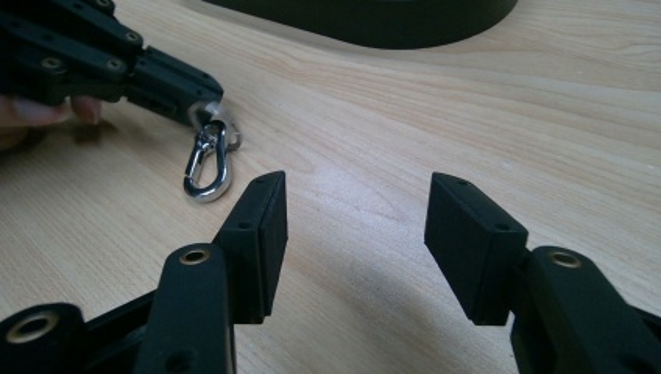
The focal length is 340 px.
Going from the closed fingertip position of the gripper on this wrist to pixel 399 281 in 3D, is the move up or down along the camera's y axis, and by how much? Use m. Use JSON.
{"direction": "down", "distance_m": 0.029}

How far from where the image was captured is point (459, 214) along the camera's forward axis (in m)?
0.082

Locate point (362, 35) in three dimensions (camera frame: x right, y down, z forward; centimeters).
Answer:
(2.0, -9.3, 20.7)

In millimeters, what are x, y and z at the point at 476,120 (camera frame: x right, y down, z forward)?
(72, -32, 166)

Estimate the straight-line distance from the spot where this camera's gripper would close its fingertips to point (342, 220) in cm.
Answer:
3.3

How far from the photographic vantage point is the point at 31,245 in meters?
0.159

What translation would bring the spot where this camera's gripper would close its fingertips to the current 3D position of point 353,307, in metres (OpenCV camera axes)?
(0.000, 0.037, 0.010)

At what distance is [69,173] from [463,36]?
0.782 ft

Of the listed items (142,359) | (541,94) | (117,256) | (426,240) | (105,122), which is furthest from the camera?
(105,122)

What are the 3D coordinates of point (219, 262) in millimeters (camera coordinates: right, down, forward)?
(-22, 15, 66)

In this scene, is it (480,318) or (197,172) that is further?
(197,172)

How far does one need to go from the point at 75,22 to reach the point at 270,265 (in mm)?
154

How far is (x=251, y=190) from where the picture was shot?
0.299 ft

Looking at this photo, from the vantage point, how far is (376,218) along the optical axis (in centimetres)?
14.2

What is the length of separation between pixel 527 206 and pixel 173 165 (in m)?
0.167

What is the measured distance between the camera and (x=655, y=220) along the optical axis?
0.126 meters

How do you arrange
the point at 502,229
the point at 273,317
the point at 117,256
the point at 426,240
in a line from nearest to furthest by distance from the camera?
the point at 502,229 < the point at 426,240 < the point at 273,317 < the point at 117,256

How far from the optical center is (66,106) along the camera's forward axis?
150 mm

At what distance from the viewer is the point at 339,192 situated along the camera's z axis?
0.153 meters

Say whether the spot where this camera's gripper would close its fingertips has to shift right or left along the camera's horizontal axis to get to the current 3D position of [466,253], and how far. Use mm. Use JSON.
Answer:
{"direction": "right", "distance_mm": 23}

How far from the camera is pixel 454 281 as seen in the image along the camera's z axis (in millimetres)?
85

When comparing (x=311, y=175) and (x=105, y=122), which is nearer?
(x=311, y=175)

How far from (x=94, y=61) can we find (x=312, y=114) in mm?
100

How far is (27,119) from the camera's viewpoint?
142 millimetres

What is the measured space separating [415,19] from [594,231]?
0.451 feet

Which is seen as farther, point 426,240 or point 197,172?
point 197,172

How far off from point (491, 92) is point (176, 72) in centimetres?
15.8
